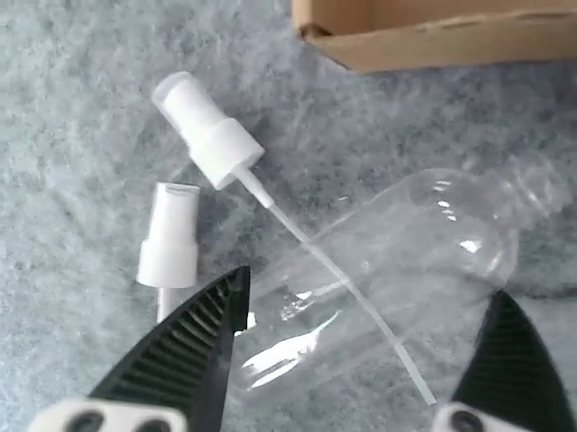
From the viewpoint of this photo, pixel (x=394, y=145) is 14 centimeters away.
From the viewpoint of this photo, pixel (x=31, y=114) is 21 centimeters away.
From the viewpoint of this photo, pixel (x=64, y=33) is 19 centimeters away.
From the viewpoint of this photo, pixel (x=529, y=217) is 13 centimeters away.
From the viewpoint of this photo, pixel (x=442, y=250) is 14 centimeters away.
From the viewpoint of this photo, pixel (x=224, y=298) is 12 centimeters away.
